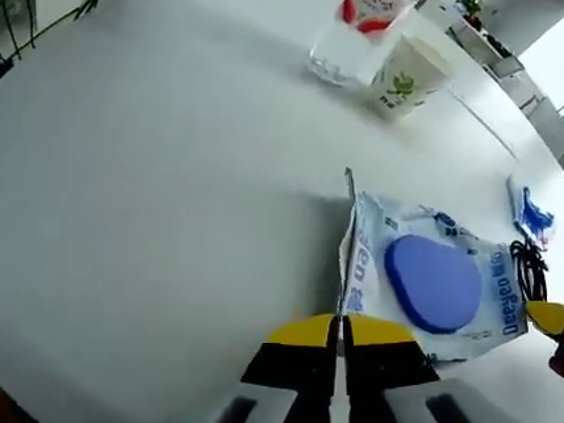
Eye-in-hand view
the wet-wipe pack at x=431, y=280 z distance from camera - 17.1cm
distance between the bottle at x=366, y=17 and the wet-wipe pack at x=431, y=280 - 21.5cm
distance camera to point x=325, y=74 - 24.6cm
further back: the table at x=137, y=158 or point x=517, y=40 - point x=517, y=40
